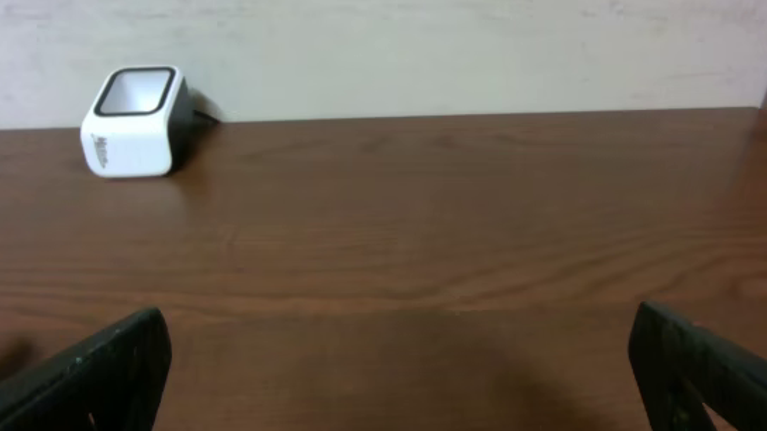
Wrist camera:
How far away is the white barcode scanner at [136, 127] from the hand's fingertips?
0.449 meters.
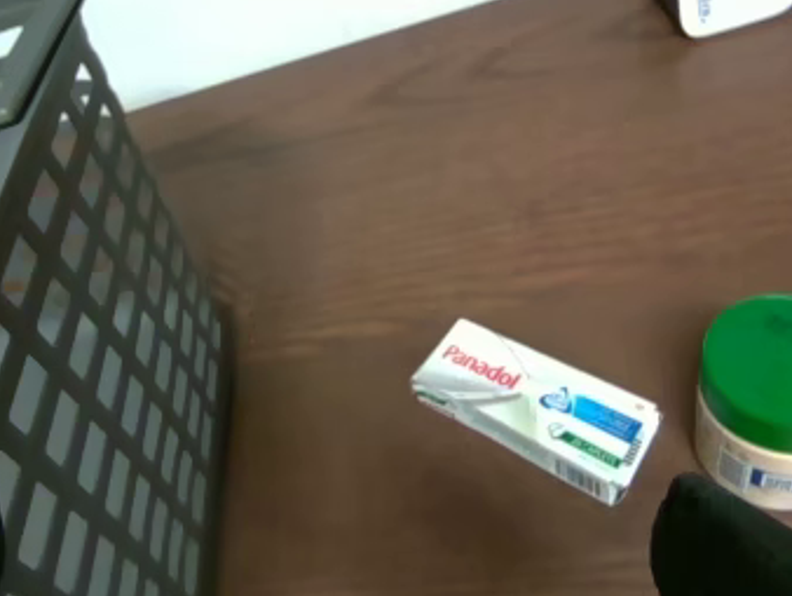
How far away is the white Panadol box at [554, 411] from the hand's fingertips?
0.316 meters.
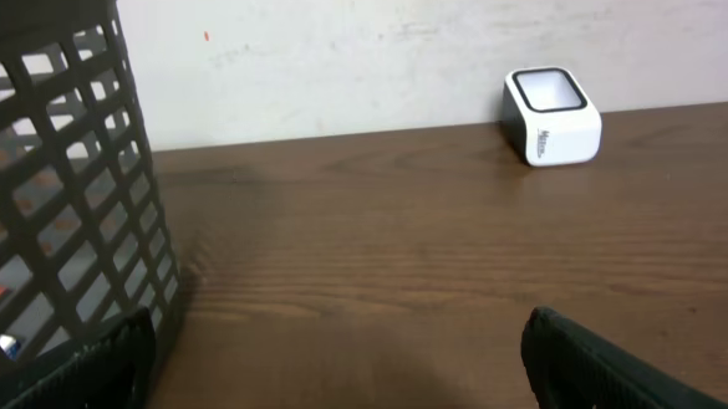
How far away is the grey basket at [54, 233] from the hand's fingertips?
0.160 meters.
